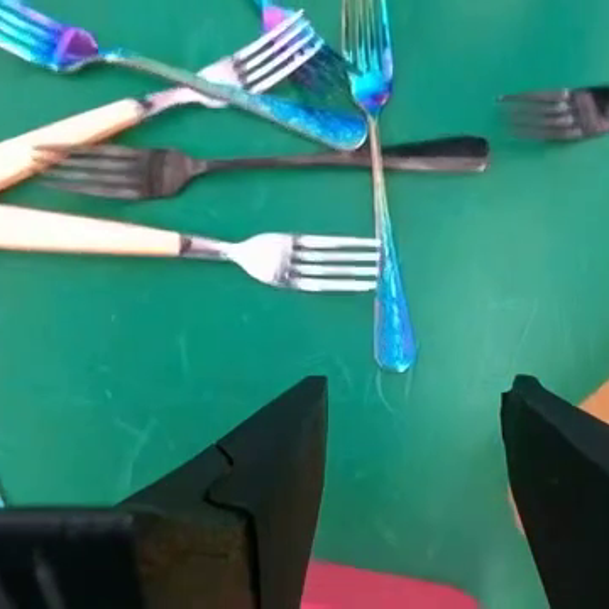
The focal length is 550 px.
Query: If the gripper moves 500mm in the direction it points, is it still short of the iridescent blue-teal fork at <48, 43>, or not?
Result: no
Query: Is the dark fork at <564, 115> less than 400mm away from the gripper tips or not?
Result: yes
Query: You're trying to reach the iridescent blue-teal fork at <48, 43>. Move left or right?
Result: left
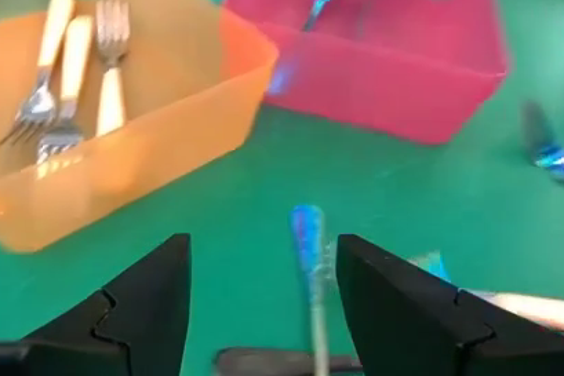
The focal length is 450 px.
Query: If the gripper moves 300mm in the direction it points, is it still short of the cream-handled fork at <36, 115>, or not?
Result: no
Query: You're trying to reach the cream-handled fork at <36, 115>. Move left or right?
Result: left
